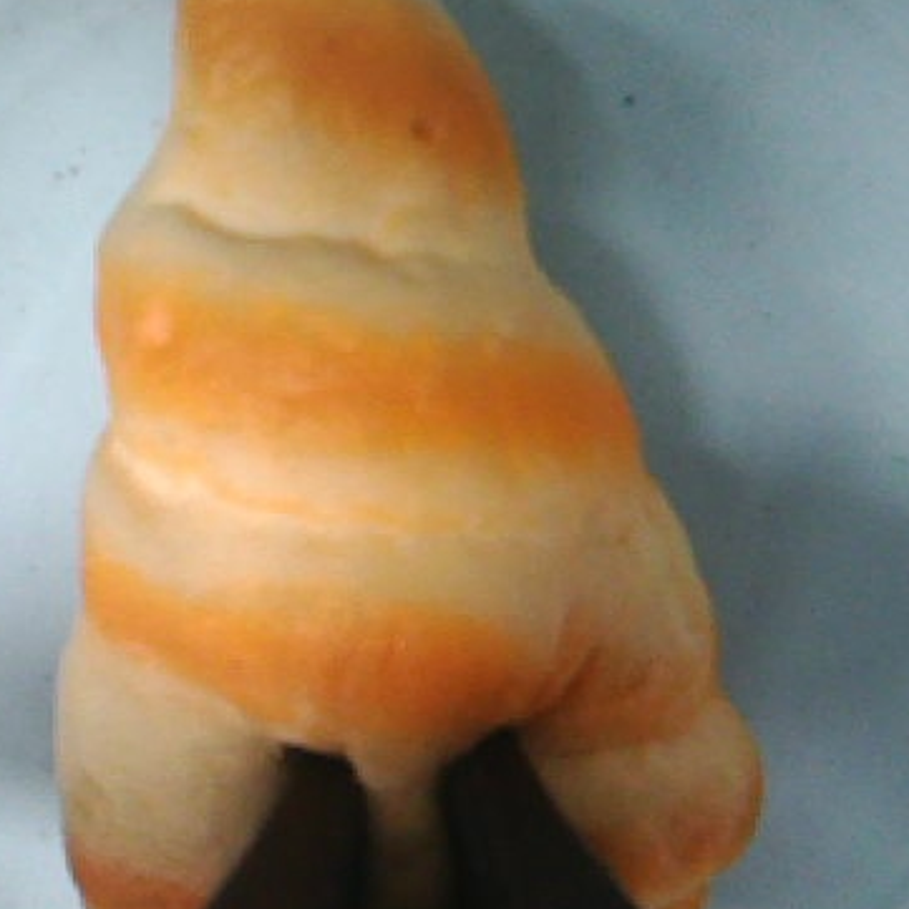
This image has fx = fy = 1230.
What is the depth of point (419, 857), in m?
0.104
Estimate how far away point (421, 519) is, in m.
0.106
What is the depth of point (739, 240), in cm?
15.2
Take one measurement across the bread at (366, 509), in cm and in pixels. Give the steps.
Actual size ≈ 5.6 cm
Opposite edges: (84, 600), (636, 423)
Apparent size = sqrt((636 - 84)^2 + (600 - 423)^2) = 580 px
